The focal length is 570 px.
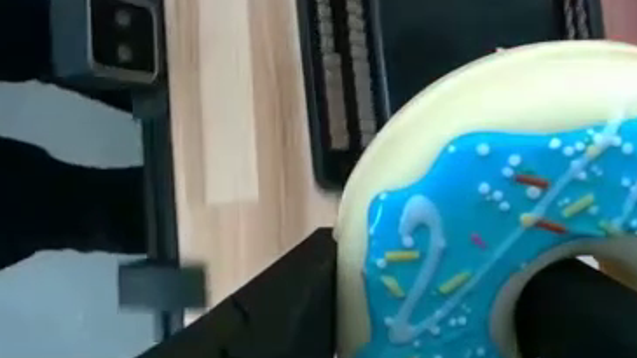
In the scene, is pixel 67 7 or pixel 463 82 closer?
pixel 463 82

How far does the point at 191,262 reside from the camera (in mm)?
327

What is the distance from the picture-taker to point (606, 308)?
7.1 cm

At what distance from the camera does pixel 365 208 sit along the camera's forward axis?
0.279ft

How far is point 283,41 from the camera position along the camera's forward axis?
0.967 feet

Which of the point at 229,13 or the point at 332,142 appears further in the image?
the point at 229,13

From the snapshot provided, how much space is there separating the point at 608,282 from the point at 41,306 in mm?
1386

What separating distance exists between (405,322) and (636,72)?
4.9cm

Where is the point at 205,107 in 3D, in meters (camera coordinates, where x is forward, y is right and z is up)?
(0.318, -0.061, 0.040)

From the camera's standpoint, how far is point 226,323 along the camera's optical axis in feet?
0.228

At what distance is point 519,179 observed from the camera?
76mm

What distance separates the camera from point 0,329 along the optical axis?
1.341 m

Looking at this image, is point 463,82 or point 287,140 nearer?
point 463,82

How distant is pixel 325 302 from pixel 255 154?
224mm

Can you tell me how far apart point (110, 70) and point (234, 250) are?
112mm

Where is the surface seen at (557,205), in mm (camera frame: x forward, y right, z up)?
(76, 33, -4)

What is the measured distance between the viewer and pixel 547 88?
77 mm

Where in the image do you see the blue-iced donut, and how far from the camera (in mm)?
[589,250], 79 mm
